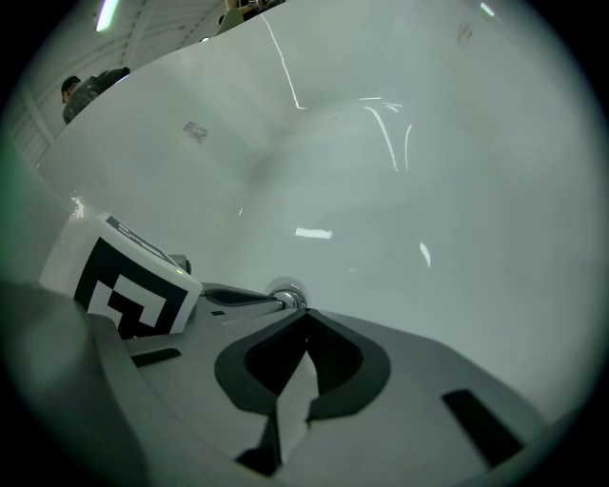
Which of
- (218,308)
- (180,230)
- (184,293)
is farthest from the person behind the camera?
(180,230)

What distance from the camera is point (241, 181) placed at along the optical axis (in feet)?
1.073

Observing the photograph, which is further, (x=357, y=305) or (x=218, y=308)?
(x=357, y=305)

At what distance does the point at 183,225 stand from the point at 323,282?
0.270 meters

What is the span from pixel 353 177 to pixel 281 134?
345 millimetres

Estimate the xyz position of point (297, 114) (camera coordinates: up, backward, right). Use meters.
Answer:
(0.482, -0.441, -0.032)

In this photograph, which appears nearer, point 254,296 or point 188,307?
point 188,307

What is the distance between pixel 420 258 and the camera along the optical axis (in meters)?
0.146

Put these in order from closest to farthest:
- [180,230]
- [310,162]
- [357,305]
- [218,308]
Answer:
[218,308] → [357,305] → [180,230] → [310,162]

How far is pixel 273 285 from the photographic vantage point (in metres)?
0.208

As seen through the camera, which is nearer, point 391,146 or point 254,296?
point 254,296

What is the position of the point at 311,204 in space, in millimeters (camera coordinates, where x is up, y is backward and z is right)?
(63, -243, 10)

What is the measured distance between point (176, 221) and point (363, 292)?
1.082ft

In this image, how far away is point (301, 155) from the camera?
318mm

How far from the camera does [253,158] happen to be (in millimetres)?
358

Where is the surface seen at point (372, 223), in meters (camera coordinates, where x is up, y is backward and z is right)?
(0.026, -0.189, 0.093)

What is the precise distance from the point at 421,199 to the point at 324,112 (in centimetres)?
43.9

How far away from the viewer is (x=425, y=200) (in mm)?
165

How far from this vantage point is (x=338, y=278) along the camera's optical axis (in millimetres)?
179

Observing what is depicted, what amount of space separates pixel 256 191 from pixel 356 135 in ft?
0.888

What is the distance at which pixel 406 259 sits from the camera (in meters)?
0.153

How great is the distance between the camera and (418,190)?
0.176 meters

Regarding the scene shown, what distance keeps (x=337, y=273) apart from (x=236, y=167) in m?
0.340
